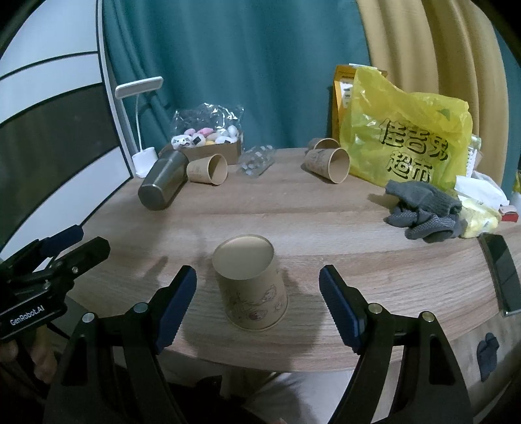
Is the brown paper cup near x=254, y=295 positioned on the right or on the left of the lamp, as seen in the image?
A: right
B: left
A: right

Give the horizontal direction the yellow bag near x=397, y=134 has to move in to be centred in the image.
A: left
B: right
A: left

To be placed on the brown paper cup, does the lamp have to go down or up in the frame?
A: up
B: down
B: down

Quick one: in the image, is the yellow bag near x=397, y=134 down or up from the brown paper cup?
A: up
B: down
A: up

